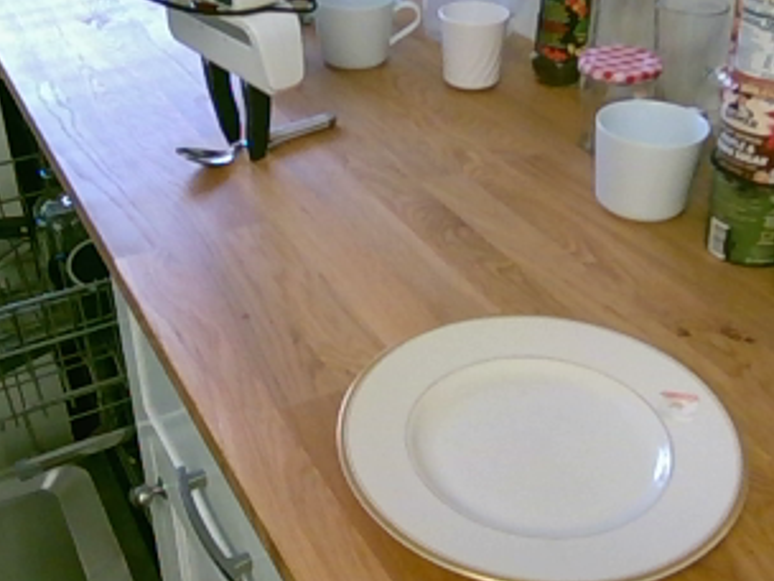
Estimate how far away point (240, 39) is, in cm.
90.0
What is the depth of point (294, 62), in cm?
88.4
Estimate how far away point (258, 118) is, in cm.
95.7
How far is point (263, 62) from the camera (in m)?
0.869
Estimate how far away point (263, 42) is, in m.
0.860
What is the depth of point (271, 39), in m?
0.863
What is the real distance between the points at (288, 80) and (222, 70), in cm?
13.0
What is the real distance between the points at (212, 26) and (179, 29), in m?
0.080
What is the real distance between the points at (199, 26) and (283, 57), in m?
0.129
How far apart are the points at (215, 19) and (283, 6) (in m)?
0.089
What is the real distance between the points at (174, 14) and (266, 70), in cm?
18.1
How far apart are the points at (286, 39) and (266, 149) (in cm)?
14.5
